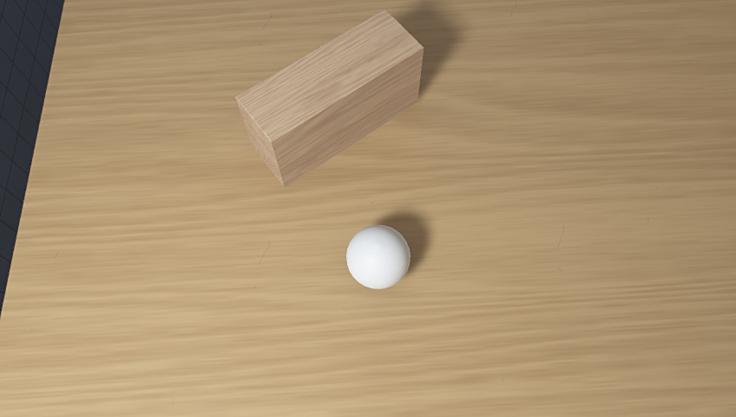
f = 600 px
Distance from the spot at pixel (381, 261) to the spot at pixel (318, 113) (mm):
165
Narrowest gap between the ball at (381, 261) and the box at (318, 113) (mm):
109
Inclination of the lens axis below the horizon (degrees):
65
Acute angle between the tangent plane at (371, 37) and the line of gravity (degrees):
90
